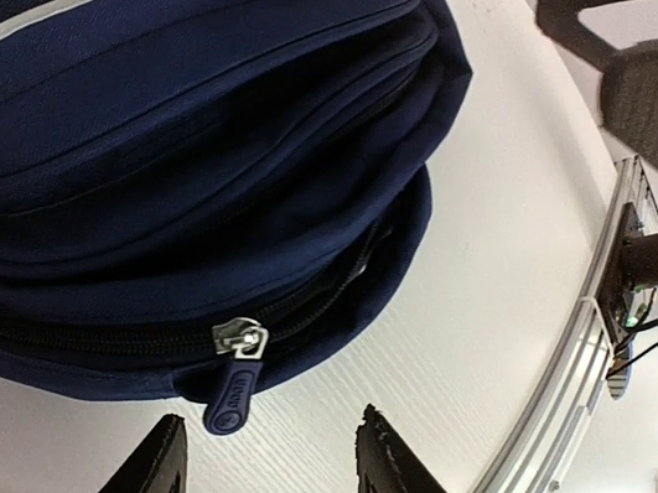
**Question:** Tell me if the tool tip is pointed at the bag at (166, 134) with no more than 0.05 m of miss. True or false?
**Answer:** False.

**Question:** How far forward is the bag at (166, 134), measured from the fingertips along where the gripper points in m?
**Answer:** 0.052 m.

